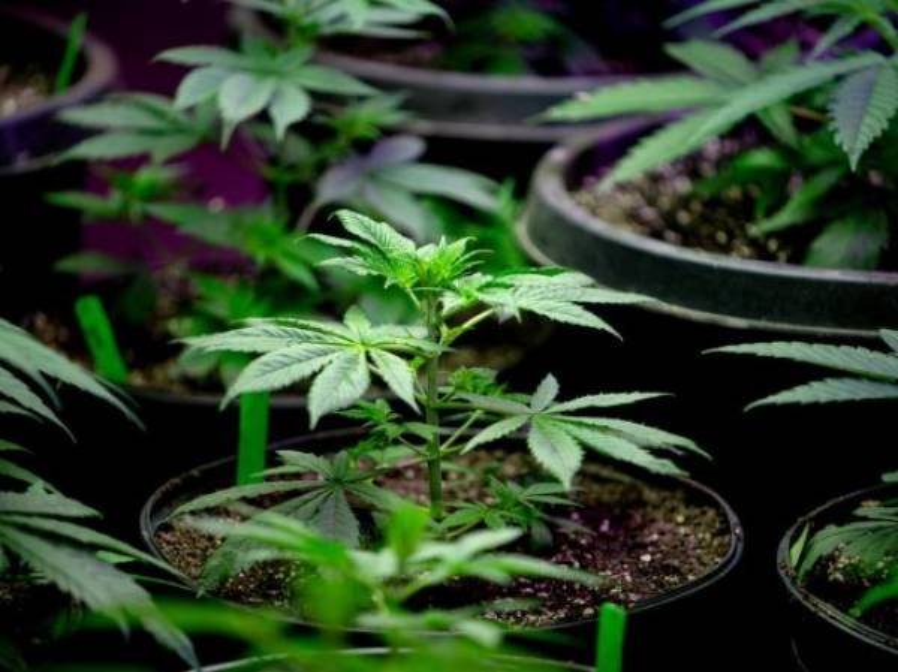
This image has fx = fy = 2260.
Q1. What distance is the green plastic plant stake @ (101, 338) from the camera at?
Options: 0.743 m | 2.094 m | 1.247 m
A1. 1.247 m

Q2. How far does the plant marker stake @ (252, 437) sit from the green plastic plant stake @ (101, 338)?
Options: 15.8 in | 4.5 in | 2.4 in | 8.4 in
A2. 8.4 in

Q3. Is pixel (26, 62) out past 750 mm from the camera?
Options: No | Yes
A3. Yes

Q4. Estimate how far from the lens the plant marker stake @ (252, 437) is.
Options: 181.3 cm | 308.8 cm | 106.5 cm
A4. 106.5 cm

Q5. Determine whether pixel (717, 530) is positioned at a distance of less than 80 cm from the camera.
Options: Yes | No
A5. No

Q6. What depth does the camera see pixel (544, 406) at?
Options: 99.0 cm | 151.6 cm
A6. 99.0 cm

